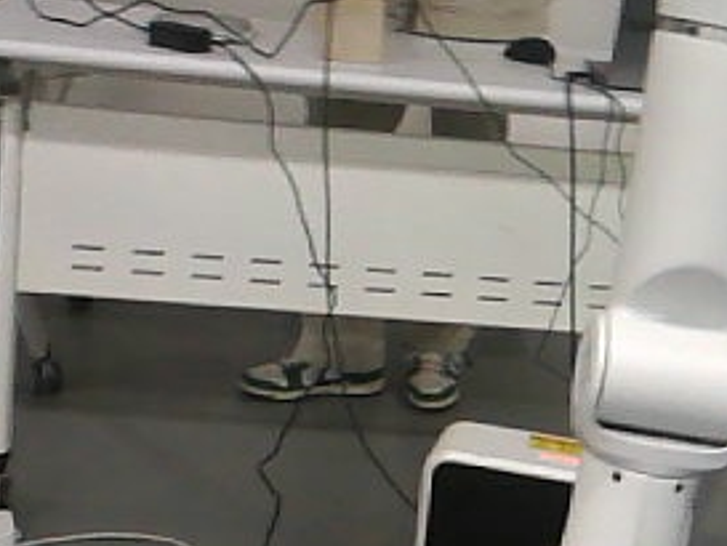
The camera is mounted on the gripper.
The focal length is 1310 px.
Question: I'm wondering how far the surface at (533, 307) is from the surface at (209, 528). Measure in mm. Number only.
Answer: 670

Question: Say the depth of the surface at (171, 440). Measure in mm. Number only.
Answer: 2545

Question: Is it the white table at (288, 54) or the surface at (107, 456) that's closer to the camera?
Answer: white table at (288, 54)

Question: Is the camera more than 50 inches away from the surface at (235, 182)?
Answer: Yes

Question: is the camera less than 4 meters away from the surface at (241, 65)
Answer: Yes

